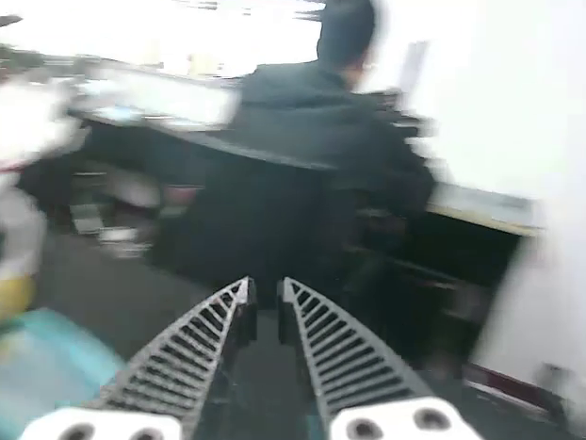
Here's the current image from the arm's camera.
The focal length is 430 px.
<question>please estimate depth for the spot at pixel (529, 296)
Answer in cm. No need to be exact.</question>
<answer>168cm</answer>
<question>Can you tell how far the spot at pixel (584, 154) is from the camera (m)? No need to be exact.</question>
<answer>1.52m</answer>
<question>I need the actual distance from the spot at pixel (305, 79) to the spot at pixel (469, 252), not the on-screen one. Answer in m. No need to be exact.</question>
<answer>0.84m</answer>
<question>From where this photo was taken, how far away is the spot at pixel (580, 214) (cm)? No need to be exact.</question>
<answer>155cm</answer>
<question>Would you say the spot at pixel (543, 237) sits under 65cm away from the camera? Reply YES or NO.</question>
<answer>NO</answer>
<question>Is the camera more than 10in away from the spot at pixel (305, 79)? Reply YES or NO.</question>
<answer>YES</answer>
